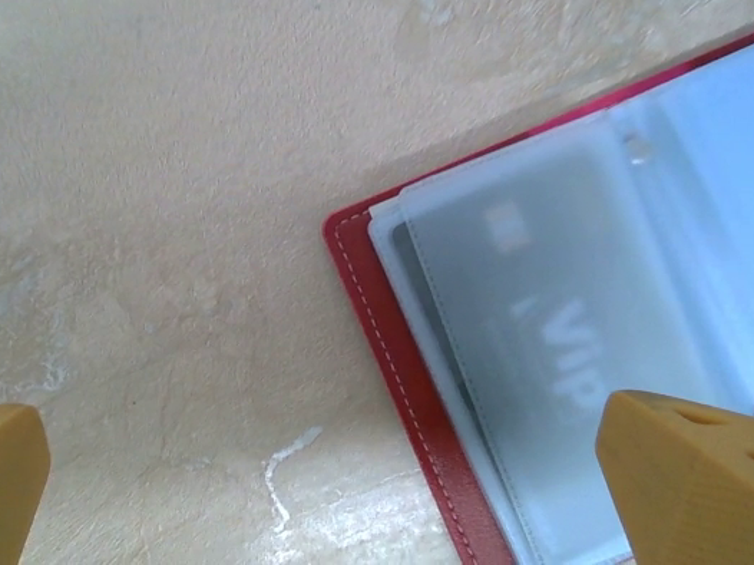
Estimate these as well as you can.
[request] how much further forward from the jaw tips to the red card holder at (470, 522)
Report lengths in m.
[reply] Estimated 0.02 m.
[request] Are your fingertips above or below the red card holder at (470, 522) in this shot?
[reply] The fingertips appear above the red card holder at (470, 522) in the shot.
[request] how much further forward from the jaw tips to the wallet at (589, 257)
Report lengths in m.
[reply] Estimated 0.05 m.
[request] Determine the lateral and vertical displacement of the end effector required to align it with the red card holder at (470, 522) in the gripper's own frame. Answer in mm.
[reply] Move the gripper 39 mm right and 56 mm down.
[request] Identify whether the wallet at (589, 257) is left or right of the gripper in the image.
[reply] Right, that's it.
